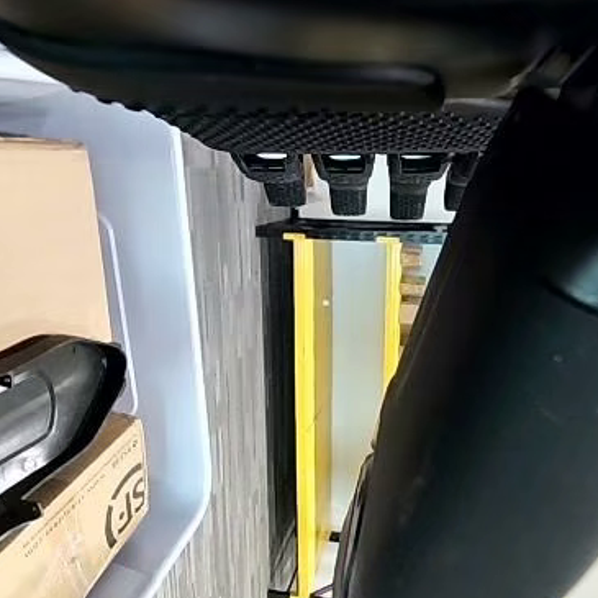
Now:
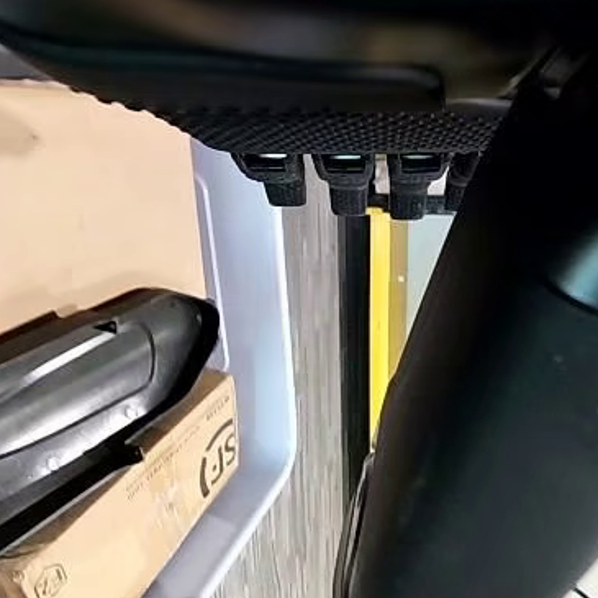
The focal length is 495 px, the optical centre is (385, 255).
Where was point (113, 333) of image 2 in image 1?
[9, 386]
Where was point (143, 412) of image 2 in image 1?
[42, 463]
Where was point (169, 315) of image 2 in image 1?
[71, 361]
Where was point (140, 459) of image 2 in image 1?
[38, 515]
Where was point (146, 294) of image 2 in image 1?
[46, 341]
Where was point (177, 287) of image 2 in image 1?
[80, 332]
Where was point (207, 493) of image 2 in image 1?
[113, 543]
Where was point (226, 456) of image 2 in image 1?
[135, 502]
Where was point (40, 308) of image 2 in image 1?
out of view
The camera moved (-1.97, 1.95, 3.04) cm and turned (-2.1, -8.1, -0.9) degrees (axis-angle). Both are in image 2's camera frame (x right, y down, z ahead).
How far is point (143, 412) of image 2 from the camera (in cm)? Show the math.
Same point in image 1: (42, 463)
Lens distortion: small
Without the rotation = (42, 463) rotated by (2.1, 8.1, 0.9) degrees = (138, 422)
Shift in y = 422 - 412 = 10 px
Pixels from centre = 422 - 255 = 167 px
Depth = (focal length · move down - pixels from centre · move ahead) / shift = (495 · 1.95 - 167 · 3.04) / 10 = (965.25 - 507.68) / 10 = 457.57 / 10 = 45.8 cm
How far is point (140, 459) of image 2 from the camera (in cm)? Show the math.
Same point in image 1: (38, 515)
Lens distortion: small
Without the rotation = (38, 515) rotated by (2.1, 8.1, 0.9) degrees = (135, 468)
Shift in y = 468 - 459 = 9 px, too small to triangulate
Depth by eye ≈ 42.6 cm
